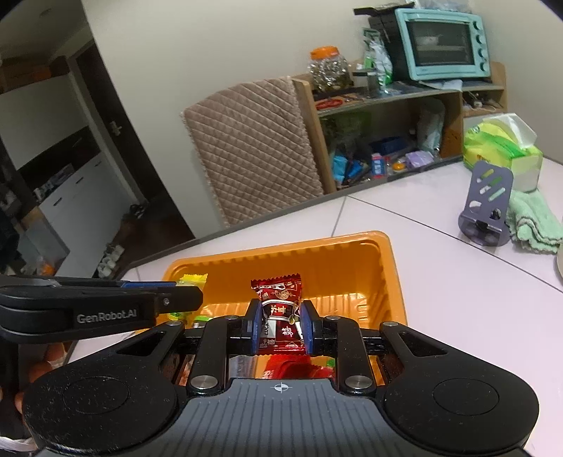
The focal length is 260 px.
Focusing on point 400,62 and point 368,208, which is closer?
point 368,208

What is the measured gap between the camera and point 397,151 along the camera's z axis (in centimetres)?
102.9

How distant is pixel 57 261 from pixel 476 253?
7.945 feet

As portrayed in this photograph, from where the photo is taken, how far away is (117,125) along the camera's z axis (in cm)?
230.4

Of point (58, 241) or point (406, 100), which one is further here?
point (58, 241)

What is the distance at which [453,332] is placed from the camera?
21.5 centimetres

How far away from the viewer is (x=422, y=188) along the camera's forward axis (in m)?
0.401

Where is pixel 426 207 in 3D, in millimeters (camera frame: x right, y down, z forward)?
(225, -56, 364)

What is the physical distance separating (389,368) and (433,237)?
301 millimetres

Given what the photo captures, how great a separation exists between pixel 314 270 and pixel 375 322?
0.089 meters

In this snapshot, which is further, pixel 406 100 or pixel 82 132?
pixel 82 132

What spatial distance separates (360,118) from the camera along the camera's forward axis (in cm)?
111.4

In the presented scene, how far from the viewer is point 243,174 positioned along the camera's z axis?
0.999 meters

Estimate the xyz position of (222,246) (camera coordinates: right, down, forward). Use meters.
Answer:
(-0.104, 0.007, 0.447)

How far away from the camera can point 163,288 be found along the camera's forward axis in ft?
0.510

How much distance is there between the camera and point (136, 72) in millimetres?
863

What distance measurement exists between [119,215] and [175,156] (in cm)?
180.9
